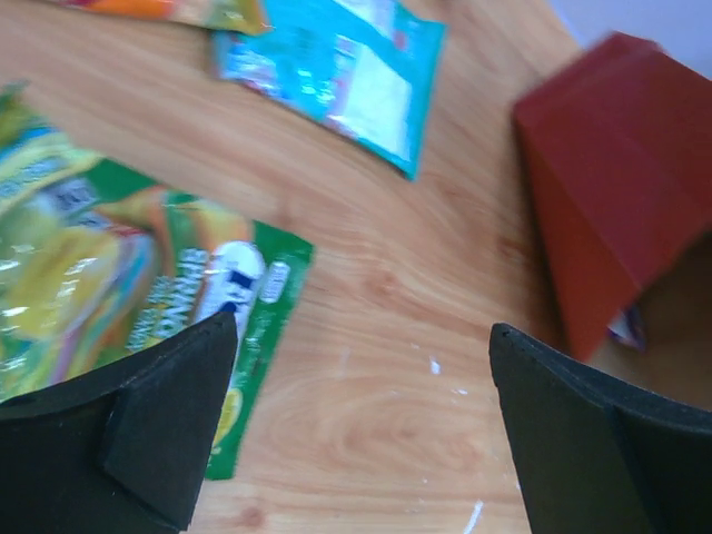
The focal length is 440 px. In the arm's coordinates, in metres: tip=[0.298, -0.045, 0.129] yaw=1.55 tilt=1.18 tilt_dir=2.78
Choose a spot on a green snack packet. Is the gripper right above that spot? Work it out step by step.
Green snack packet: pixel (117, 258)
Spot straight below the gripper: (223, 332)
Error right in the picture ≈ -0.062 m
Error up in the picture ≈ 0.028 m
Picture right, in the arm's axes = (cos(yaw), sin(yaw)) = (cos(1.55), sin(1.55)) = (0.021, 1.000)
Picture up, in the arm's axes = (-sin(yaw), cos(yaw)) = (-1.000, 0.021)
Move = error right × picture right + error up × picture up = -0.062 × (0.021, 1.000) + 0.028 × (-1.000, 0.021) = (-0.029, -0.061) m
Target = tip + move = (0.298, -0.045) + (-0.029, -0.061) = (0.269, -0.106) m
Distance to move = √((-0.029)² + (-0.061)²) = 0.068 m
Lined up (within 0.02 m)? 0.068 ≥ 0.02, so no
